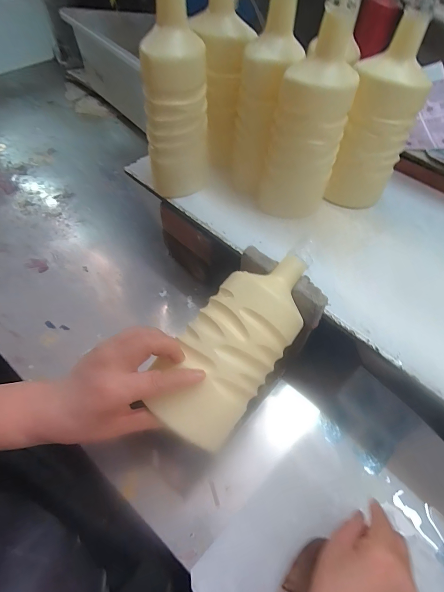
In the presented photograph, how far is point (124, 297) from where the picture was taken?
1.751 ft

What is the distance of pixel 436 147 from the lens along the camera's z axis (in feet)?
1.987

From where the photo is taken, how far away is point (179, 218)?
1.631ft

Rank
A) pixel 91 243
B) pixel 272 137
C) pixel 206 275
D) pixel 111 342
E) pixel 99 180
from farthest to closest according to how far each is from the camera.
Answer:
pixel 99 180
pixel 91 243
pixel 206 275
pixel 272 137
pixel 111 342

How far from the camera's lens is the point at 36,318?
0.501 m

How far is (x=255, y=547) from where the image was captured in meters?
0.343

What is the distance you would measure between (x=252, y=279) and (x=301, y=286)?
59 millimetres

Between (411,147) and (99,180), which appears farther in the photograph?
(99,180)

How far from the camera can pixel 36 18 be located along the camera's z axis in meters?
0.795

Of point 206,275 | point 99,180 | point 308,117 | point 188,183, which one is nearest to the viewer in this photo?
point 308,117

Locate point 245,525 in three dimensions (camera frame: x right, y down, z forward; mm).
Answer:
(29, 268, 355)

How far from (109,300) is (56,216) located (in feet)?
0.753

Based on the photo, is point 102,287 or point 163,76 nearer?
point 163,76

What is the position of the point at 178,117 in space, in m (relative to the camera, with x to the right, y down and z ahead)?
(-0.051, -0.221, 0.417)

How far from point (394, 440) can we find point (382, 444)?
16mm

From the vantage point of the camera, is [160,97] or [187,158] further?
[187,158]

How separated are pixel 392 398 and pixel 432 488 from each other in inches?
4.50

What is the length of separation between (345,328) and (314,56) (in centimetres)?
30.3

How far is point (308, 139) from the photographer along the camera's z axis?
0.393m

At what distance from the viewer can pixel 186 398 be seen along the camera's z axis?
30.6cm

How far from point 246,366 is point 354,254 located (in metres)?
0.243

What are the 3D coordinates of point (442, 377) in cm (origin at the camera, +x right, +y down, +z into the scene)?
(24.3, 9.0, 32.5)

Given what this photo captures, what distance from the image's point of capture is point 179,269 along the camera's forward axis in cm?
57.7
